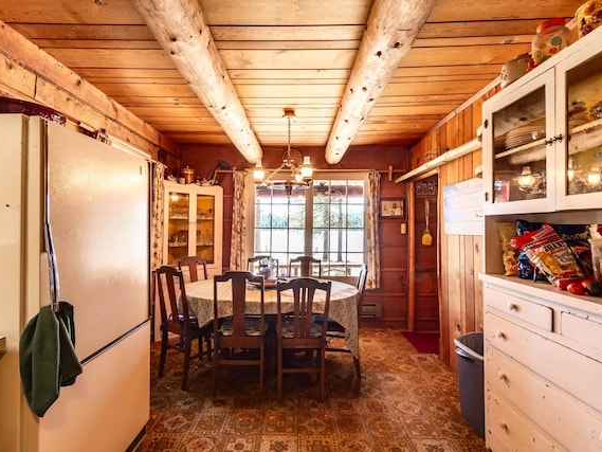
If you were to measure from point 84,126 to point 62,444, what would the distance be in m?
2.21

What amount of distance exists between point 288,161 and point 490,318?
6.97 feet

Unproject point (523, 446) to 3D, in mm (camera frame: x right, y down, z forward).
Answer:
(1028, 1018, 1433)

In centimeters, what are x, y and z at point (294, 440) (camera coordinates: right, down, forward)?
(-4, 136, 195)

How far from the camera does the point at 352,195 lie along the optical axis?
4437 mm

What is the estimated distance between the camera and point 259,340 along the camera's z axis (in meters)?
2.41

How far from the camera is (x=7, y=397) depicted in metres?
1.11

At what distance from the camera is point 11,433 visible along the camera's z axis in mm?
1108

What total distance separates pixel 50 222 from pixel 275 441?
5.78 ft

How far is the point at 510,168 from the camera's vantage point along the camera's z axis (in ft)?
5.63

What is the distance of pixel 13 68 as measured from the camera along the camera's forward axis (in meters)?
1.83

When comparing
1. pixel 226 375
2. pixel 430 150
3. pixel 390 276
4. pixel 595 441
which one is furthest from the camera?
pixel 390 276

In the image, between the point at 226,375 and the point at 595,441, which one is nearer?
the point at 595,441

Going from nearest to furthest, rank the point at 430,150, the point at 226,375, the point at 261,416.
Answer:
the point at 261,416 < the point at 226,375 < the point at 430,150

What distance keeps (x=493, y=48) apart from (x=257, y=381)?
3029mm

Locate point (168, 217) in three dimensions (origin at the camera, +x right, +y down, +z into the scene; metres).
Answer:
(-1.63, -0.11, 3.80)

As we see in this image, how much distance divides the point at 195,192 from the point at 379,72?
9.50 ft

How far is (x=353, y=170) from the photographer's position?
4.36 meters

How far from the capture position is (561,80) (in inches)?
51.0

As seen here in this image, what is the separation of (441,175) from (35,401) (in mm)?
3430

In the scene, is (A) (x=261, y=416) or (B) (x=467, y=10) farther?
(A) (x=261, y=416)

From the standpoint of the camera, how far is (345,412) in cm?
226

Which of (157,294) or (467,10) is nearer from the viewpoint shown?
(467,10)
